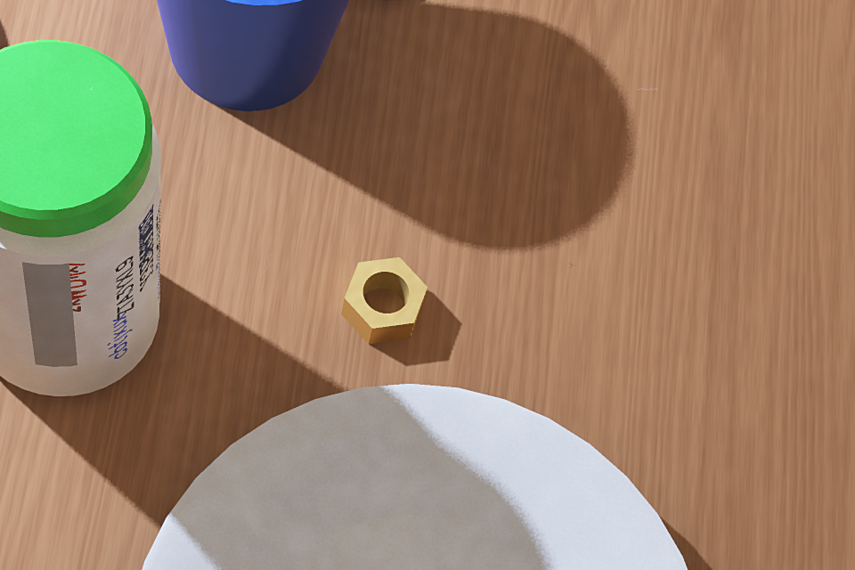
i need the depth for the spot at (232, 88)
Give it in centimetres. approx. 71.1 cm
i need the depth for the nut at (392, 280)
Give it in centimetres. approx. 69.8 cm
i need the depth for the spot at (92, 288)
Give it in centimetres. approx. 59.7 cm
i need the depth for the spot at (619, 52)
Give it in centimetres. approx. 76.2 cm
